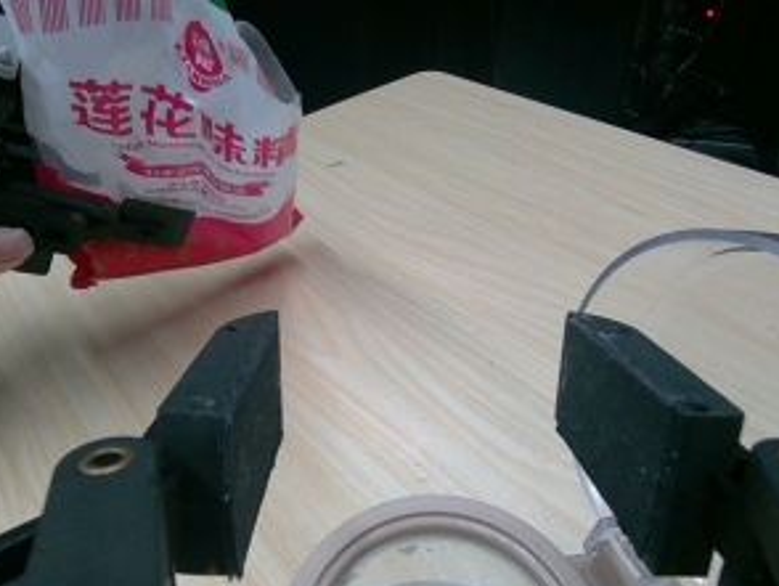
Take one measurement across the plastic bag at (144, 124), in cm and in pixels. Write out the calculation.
True size ~ 12.9 cm
Endpoints: (38, 144), (298, 96)
Size in pixels = sqrt((298 - 38)**2 + (144 - 96)**2) = 264 px
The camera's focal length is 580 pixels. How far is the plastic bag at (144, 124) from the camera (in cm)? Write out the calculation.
Depth = focal length * true size / size in pixels = 580 * 12.9 / 264 = 28.3 cm
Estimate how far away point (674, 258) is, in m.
0.12
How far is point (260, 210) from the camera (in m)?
0.33
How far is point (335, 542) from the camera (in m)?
0.15
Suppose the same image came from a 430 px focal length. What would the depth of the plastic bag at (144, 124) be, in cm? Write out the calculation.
Depth = focal length * true size / size in pixels = 430 * 12.9 / 264 = 21.0 cm
